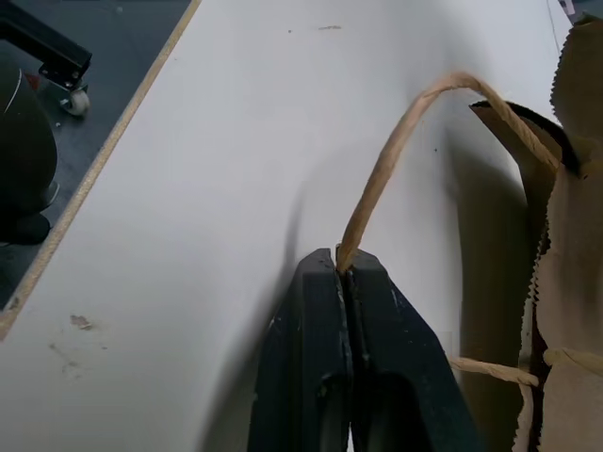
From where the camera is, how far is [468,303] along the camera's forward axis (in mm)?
135

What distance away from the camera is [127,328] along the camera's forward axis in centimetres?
7.4

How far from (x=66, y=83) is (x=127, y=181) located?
795 mm

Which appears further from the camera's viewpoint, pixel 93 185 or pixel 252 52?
pixel 252 52

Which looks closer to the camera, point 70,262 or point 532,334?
point 70,262

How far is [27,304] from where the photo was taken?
6.6cm

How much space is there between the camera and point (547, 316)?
111 millimetres

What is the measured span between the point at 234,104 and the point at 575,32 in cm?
11.5

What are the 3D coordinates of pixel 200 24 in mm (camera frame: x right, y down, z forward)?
(-27, -57, 104)

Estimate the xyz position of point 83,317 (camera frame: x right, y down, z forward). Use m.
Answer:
(-0.041, 0.018, 0.070)

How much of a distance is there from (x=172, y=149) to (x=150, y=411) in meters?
0.057

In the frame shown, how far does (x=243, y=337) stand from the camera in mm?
86

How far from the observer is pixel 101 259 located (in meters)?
0.074

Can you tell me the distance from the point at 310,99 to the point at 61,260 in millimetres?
87

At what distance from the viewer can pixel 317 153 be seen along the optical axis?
117 millimetres

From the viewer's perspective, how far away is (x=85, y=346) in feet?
0.229

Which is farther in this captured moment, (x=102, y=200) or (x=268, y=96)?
(x=268, y=96)

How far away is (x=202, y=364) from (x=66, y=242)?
0.037 meters

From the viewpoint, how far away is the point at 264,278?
9.4cm

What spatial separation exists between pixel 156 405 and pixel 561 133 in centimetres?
15.3

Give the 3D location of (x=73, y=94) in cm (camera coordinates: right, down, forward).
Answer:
(-45.1, -26.6, 74.7)
